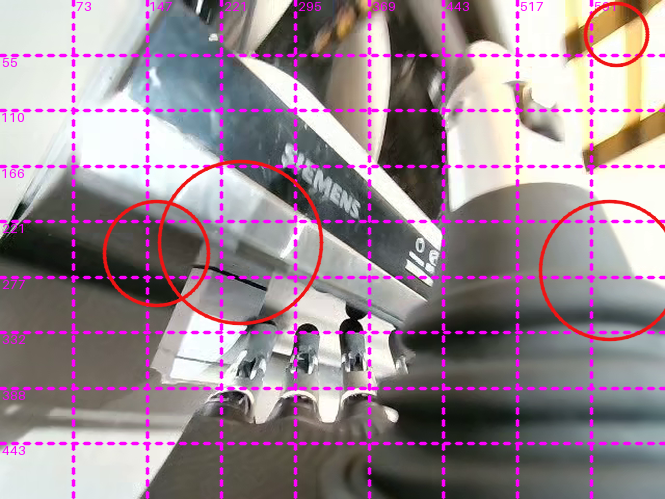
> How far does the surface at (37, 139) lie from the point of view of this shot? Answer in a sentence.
That's 309 mm.
